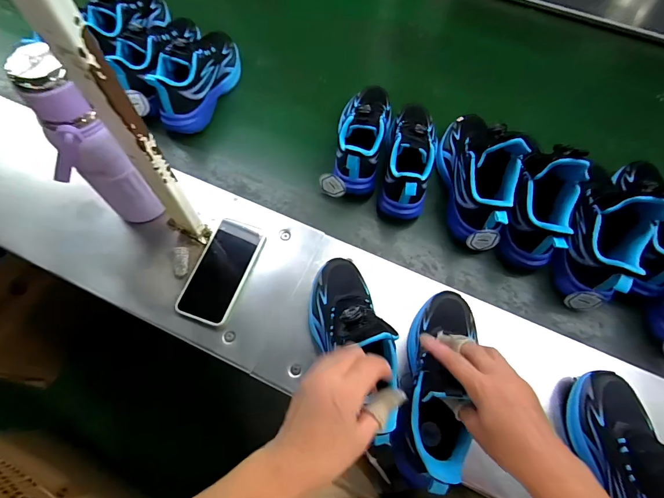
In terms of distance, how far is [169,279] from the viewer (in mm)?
543

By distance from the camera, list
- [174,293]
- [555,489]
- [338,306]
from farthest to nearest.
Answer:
[174,293] → [338,306] → [555,489]

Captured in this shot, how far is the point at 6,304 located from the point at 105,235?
0.500m

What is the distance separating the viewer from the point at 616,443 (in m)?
0.415

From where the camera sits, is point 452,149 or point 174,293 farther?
point 452,149

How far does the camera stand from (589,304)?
0.538 metres

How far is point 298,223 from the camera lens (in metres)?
0.589

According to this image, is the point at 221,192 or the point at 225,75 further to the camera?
the point at 225,75

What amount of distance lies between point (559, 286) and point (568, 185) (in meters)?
0.155

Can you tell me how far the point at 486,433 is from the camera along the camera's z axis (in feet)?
1.070

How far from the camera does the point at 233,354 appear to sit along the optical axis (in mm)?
506

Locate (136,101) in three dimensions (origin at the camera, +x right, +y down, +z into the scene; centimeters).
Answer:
(-35.2, -26.6, 65.5)

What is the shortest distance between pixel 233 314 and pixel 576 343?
515 millimetres

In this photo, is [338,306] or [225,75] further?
[225,75]

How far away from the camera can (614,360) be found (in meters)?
0.534

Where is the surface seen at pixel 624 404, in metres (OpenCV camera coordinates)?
(0.356, 0.189, 0.442)

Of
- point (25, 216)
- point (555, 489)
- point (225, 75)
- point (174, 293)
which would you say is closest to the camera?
point (555, 489)

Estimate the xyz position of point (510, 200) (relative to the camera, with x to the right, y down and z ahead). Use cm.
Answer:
(26.2, -7.2, 53.6)

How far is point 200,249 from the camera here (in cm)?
56.5

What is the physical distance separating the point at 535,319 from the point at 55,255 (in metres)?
0.742

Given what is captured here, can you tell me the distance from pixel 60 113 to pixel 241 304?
31.2cm

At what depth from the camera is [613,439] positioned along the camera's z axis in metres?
0.419

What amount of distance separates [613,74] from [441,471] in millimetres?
1037
